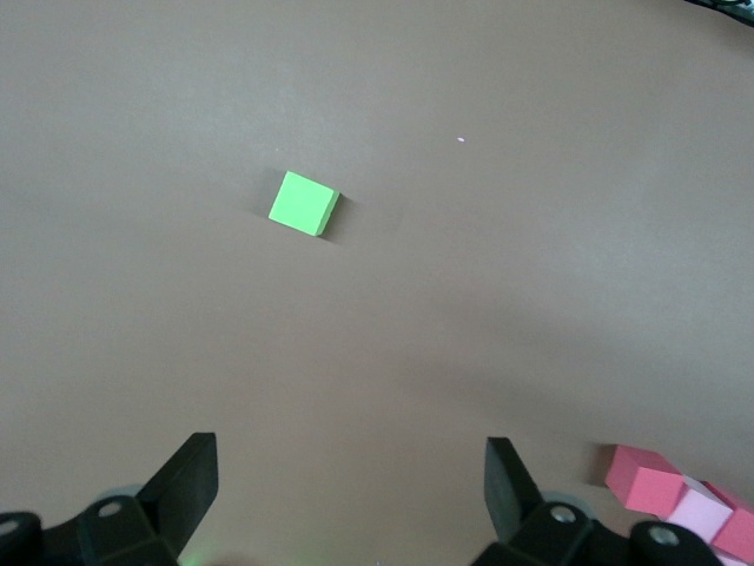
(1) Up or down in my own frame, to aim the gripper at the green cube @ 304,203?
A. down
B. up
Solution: B
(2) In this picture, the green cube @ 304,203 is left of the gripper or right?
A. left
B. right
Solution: A
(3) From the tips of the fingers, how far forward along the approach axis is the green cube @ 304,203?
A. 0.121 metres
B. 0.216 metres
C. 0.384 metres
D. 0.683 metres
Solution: C
